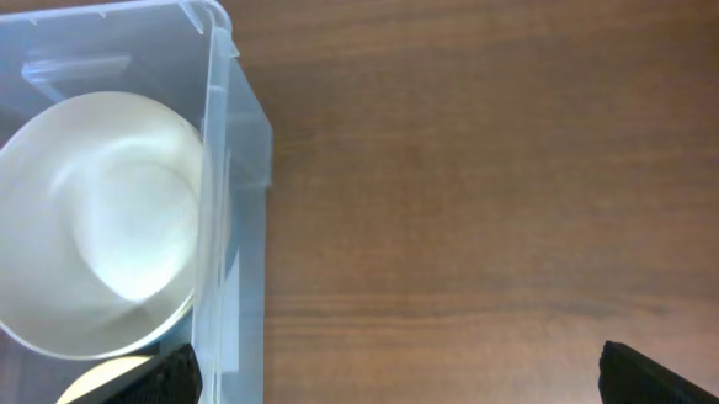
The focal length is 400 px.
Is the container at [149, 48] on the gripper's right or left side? left
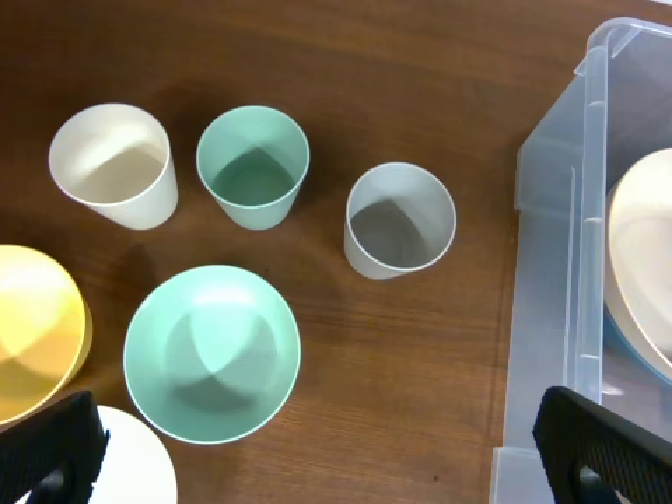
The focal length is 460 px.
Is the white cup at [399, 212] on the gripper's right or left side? right
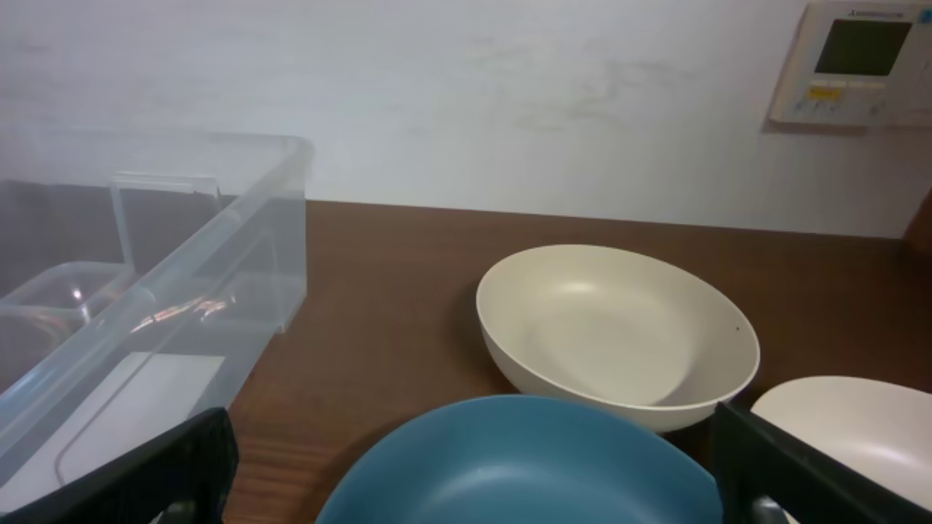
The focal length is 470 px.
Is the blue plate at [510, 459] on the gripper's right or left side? right
